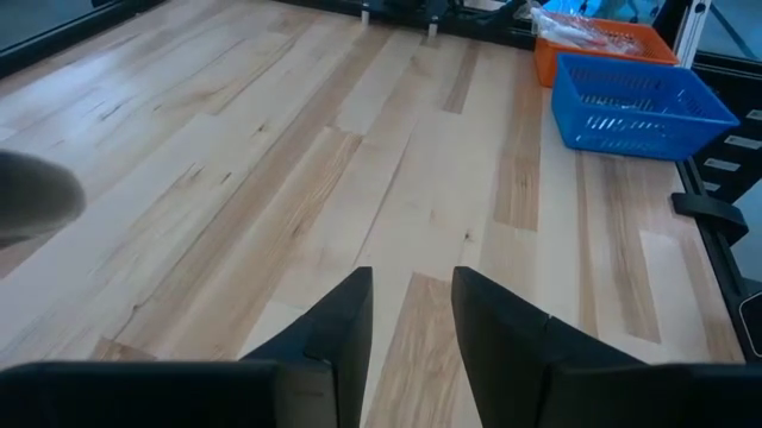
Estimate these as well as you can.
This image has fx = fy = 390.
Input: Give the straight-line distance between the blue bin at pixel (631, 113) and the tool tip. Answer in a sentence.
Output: From the fingertips, the distance to the blue bin at pixel (631, 113) comes to 14.3 inches.
